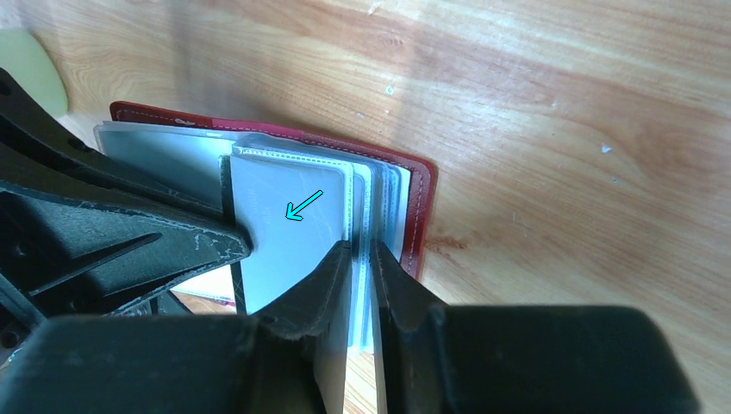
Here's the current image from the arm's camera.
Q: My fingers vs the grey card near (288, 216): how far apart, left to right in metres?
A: left 0.025
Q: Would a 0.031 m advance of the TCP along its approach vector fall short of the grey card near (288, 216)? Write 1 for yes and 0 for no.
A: 0
